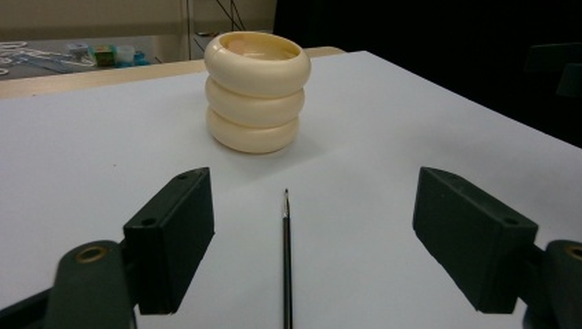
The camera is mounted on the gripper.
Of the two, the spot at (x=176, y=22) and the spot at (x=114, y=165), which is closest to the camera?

spot at (x=114, y=165)

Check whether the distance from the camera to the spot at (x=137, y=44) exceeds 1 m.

Yes.

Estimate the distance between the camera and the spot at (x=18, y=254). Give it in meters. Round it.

0.19

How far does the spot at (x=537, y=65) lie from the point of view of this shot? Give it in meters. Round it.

0.29

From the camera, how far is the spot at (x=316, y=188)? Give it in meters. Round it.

0.29

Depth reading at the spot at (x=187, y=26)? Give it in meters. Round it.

1.59

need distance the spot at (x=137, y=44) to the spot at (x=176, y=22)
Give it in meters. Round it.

0.76

